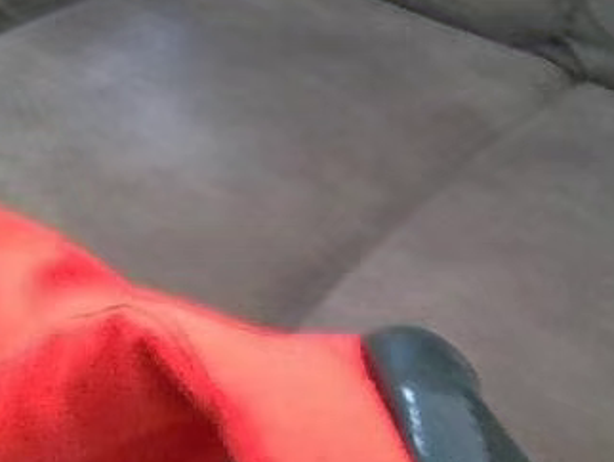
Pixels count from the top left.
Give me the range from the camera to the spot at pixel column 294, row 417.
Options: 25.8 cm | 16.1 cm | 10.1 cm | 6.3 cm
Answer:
6.3 cm
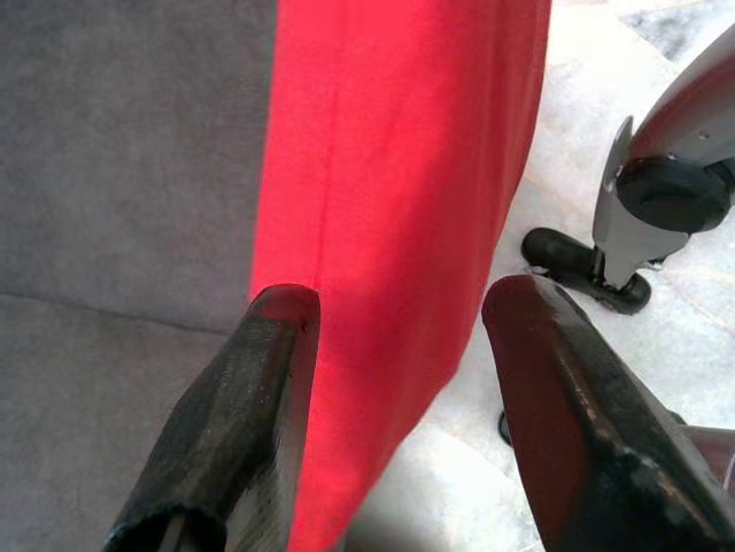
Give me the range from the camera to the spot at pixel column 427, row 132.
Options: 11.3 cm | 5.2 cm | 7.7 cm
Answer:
11.3 cm
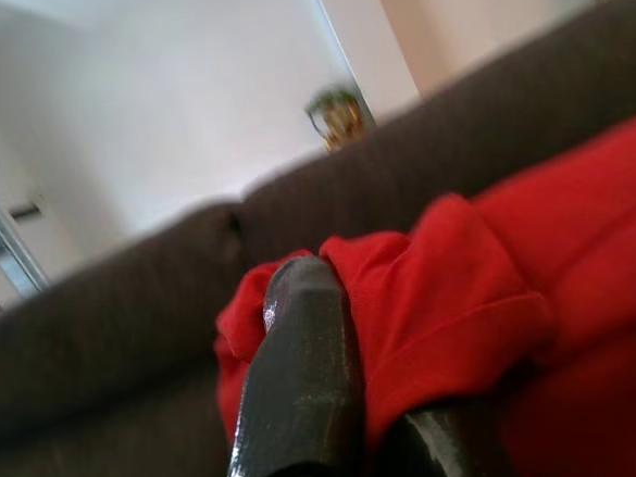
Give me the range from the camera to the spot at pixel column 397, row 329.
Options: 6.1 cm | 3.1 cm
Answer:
6.1 cm
